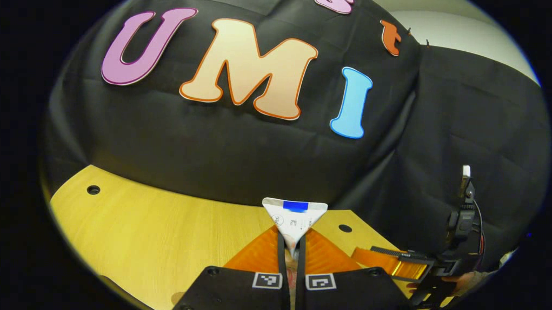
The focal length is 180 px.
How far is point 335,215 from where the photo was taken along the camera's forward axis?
60.5 cm

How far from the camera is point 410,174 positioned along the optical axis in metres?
0.602

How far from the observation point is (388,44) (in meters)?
0.501

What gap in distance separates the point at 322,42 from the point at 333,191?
0.621 metres

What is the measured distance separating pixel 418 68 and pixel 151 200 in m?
1.338

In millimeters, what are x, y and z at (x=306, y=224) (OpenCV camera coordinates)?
(22, 58, 116)

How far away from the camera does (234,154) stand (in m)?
0.488

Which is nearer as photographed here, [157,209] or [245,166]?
[157,209]

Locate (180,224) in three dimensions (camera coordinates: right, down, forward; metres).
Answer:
(-0.242, 0.192, 0.350)

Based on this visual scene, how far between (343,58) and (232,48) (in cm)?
36.8

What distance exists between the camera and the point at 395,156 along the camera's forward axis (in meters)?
0.679

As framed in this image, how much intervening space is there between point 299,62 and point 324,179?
45.5cm

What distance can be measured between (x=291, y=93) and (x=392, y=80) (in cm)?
49.5

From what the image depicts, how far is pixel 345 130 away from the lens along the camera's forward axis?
55.4 cm

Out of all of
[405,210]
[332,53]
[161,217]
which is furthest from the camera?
[405,210]

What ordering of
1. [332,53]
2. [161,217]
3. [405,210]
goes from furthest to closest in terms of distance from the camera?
1. [405,210]
2. [332,53]
3. [161,217]

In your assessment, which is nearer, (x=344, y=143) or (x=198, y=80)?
(x=198, y=80)

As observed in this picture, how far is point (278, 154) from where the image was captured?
52.3 cm

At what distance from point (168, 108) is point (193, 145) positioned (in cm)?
13.7

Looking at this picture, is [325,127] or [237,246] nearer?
[237,246]

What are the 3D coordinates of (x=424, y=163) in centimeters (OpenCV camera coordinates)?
(64.4, 4.5, 54.9)

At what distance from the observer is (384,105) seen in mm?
578

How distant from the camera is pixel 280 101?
1.544 ft
